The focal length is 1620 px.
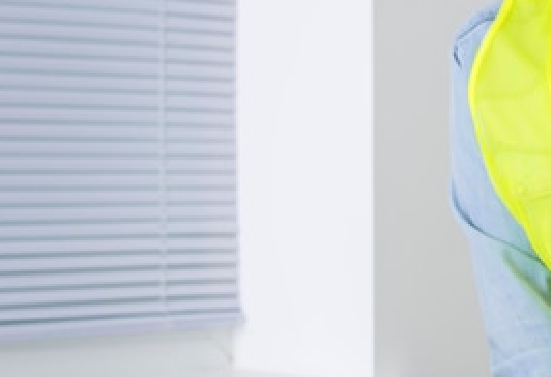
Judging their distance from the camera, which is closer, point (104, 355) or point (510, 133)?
point (510, 133)

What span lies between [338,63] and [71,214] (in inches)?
22.4

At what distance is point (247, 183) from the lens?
3.23m

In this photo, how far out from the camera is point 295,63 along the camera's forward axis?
312cm

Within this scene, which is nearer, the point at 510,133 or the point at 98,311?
the point at 510,133

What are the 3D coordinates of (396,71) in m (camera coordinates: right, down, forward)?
(0.22, -0.22, 2.98)

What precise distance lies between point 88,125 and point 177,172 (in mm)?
222

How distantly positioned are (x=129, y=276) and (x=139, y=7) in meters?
0.51

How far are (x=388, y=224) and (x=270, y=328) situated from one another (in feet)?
1.21

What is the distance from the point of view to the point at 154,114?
10.2ft

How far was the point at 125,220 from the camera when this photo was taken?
10.2ft

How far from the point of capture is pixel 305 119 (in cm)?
309

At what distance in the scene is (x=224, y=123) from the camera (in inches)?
127

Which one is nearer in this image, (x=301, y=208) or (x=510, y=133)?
(x=510, y=133)

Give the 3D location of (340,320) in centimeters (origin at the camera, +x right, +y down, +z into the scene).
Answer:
(12, 25, 303)

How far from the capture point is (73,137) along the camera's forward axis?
3025 mm

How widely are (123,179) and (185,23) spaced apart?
1.09 feet

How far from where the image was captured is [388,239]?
9.75 feet

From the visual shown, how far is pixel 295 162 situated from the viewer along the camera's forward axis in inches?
123

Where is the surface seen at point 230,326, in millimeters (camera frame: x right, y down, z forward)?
(-89, 275, 3247)

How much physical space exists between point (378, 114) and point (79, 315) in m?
0.67
